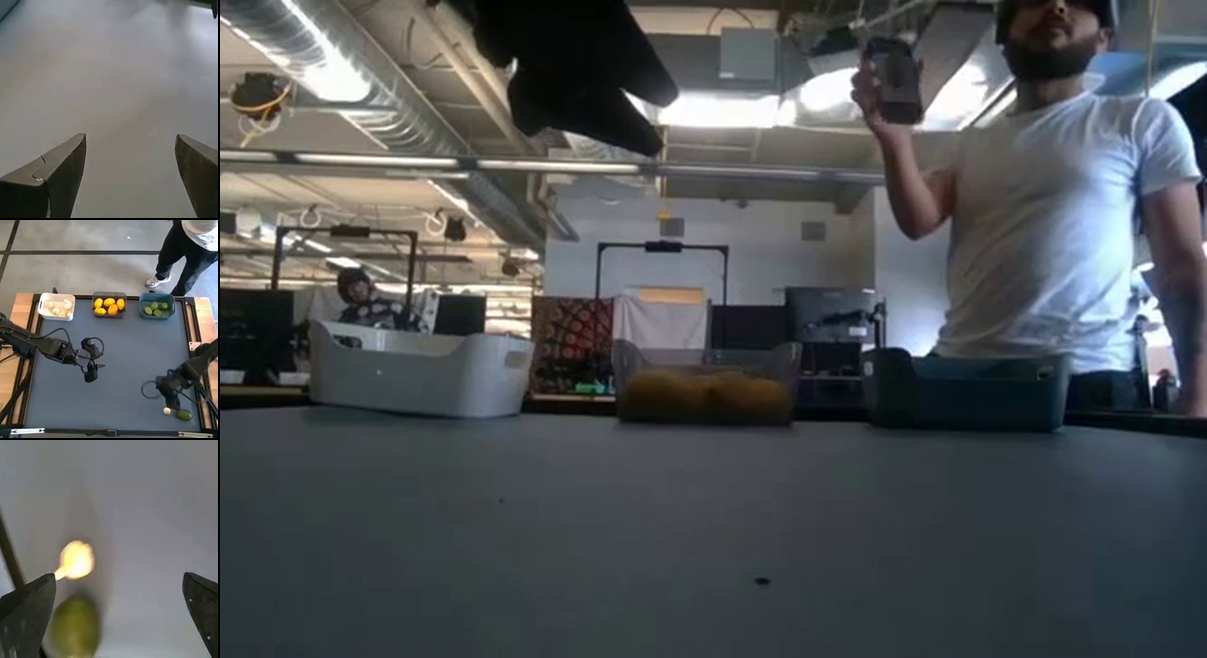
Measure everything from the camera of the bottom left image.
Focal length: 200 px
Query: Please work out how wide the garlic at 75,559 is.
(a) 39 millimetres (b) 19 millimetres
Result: a
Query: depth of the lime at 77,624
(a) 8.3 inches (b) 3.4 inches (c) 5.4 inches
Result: a
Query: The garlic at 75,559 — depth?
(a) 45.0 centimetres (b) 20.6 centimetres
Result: b
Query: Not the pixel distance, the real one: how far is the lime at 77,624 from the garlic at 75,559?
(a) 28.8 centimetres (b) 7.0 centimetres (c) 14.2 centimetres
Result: b
